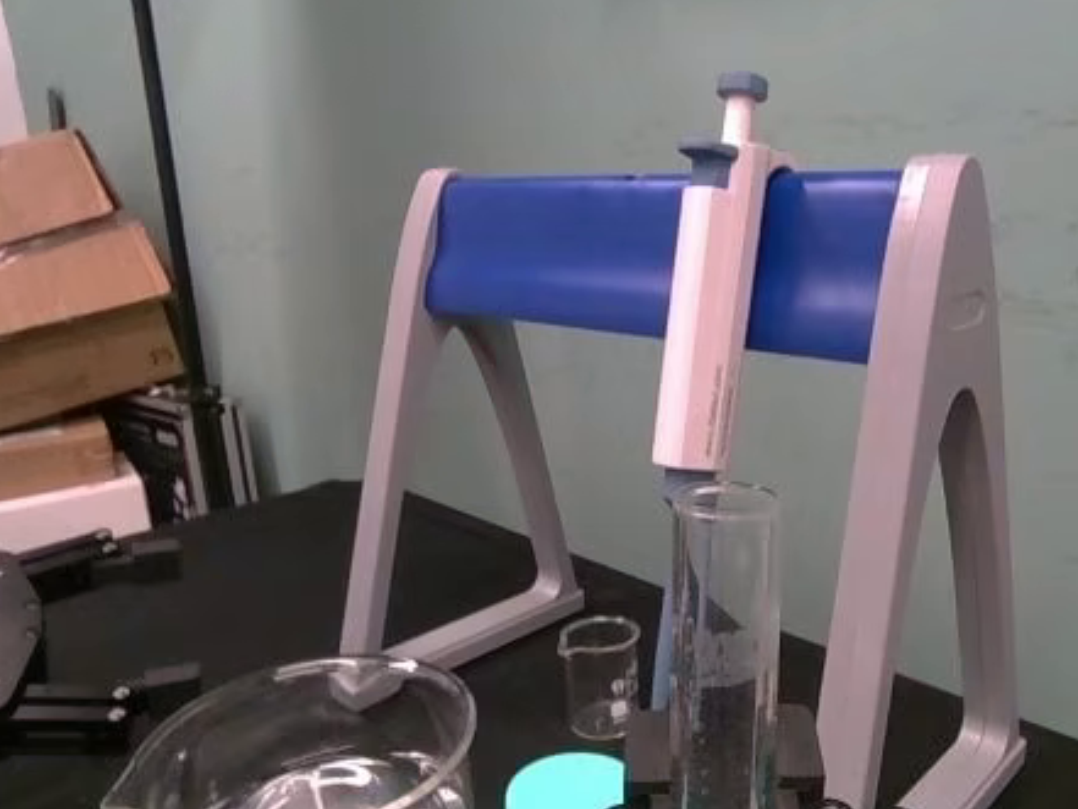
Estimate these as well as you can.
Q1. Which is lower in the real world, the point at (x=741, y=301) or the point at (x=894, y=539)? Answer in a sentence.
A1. The point at (x=894, y=539) is lower.

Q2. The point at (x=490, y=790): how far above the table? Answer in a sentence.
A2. Its height is 0.00 metres.

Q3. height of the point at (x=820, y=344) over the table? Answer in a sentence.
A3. It's 0.21 metres up.

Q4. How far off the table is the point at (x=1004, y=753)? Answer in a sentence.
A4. It's 0.02 metres up.

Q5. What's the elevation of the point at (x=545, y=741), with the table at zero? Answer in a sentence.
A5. It's 0.00 metres up.

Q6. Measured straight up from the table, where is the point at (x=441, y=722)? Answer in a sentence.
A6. Its height is 0.11 metres.

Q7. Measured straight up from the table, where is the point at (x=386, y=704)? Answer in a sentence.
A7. It's 0.11 metres up.

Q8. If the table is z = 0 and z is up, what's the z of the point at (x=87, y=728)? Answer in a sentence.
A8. It's 0.09 metres up.

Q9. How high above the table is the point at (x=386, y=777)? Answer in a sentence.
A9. It's 0.09 metres up.

